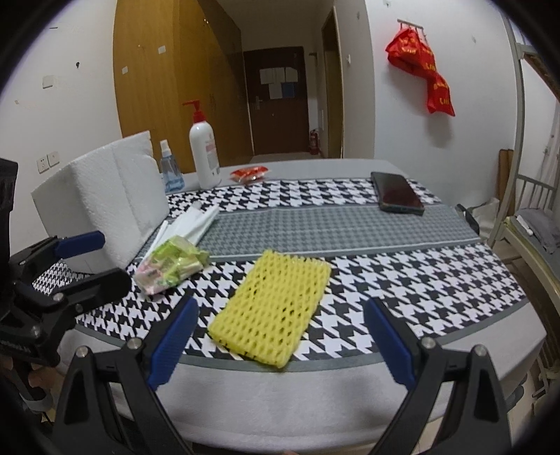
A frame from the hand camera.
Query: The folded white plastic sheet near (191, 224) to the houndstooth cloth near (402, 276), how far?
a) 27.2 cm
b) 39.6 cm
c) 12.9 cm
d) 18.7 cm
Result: a)
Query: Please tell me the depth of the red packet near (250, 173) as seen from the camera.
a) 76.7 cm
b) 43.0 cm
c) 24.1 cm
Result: b)
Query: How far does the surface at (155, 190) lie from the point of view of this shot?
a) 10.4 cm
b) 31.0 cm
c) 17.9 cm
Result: b)
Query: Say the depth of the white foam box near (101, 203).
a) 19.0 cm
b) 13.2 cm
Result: a)
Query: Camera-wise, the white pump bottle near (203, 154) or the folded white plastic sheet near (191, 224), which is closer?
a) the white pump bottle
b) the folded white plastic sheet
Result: b)
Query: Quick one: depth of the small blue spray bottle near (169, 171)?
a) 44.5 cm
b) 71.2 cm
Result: a)
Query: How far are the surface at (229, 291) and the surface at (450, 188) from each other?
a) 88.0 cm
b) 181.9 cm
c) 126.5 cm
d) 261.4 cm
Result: b)
